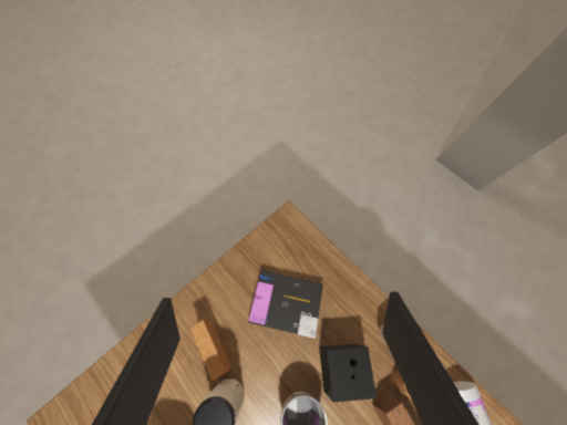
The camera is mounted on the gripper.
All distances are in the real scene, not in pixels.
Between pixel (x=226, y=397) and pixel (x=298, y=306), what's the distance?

19.0 cm.

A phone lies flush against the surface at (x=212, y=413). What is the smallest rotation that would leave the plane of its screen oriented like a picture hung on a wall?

90 degrees.

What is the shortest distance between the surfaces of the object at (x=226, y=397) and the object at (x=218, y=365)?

1.0 cm.

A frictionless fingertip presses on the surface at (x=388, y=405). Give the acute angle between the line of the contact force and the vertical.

89 degrees.

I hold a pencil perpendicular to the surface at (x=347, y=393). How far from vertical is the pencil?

0 degrees.

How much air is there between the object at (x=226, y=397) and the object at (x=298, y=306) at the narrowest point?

9.2 cm.

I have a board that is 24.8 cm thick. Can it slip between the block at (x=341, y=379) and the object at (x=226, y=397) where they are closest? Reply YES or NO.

NO.

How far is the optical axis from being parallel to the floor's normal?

24 degrees.

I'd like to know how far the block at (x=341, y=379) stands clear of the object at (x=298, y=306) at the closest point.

1.7 cm.

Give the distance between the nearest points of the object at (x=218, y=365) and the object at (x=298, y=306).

5.9 cm.

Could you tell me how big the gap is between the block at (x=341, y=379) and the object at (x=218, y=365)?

15.8 cm.

